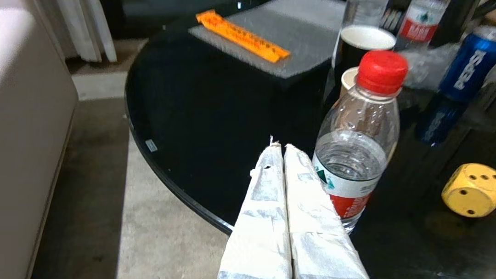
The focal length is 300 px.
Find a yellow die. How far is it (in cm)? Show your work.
Location: (474, 189)
Opposite edges: (458, 214), (491, 167)
Apparent size = sqrt((491 - 458)^2 + (214 - 167)^2) = 57 px
Physical size ≈ 6.9 cm
Depth = focal length * physical size / apparent size = 300 * 6.9 / 57 = 36.3 cm
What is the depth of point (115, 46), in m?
1.52
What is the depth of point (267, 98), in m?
0.54
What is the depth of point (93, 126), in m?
1.11
